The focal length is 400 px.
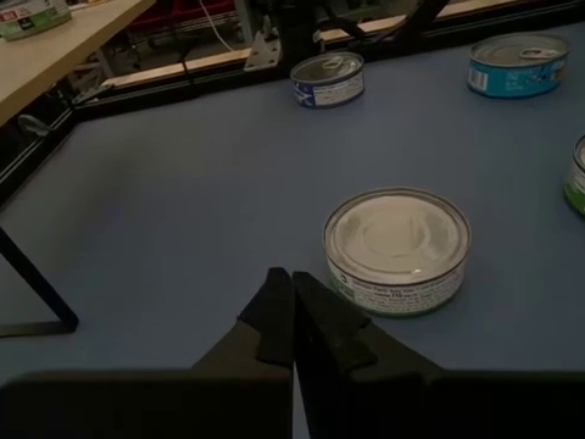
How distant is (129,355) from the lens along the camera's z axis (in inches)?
9.77

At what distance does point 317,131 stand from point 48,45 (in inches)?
10.71

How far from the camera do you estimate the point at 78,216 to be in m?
0.388

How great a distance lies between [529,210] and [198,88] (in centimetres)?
45.9

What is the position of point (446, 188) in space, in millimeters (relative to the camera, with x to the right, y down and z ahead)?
(119, -24, 316)

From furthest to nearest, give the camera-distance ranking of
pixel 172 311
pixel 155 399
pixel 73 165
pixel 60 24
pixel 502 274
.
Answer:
pixel 73 165, pixel 60 24, pixel 172 311, pixel 502 274, pixel 155 399

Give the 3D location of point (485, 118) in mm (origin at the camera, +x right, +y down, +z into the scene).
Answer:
(179, -94, 381)

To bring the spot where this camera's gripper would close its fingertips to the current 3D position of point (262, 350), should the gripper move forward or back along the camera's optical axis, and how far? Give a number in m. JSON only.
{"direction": "back", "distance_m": 0.046}

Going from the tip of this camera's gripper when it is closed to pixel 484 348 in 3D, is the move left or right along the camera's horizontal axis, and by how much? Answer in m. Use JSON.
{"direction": "right", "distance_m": 0.099}

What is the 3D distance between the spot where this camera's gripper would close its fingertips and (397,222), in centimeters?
15.5

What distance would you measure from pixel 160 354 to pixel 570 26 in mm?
583

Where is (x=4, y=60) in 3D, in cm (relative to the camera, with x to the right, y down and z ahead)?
(-26.6, -14.7, 34.3)

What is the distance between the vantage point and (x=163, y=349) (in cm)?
24.7

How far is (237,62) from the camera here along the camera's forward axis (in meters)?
0.598

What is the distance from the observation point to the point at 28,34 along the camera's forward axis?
41.6 cm

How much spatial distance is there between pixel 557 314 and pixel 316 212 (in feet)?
0.556

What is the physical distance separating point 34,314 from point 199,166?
0.680 feet

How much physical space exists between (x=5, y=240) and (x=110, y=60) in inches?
143.82

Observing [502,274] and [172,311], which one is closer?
[502,274]

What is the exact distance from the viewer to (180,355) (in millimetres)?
242

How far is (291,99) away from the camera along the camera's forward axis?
50.1 centimetres

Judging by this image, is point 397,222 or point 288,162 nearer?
point 397,222

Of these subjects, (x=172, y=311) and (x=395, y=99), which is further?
(x=395, y=99)

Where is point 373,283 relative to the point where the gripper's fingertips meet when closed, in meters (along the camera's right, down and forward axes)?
(0.043, 0.015, 0.112)

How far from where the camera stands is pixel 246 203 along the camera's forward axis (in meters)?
0.351

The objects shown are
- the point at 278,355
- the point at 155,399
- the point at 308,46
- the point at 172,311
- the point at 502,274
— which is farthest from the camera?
the point at 308,46

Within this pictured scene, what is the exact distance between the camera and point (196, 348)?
244mm
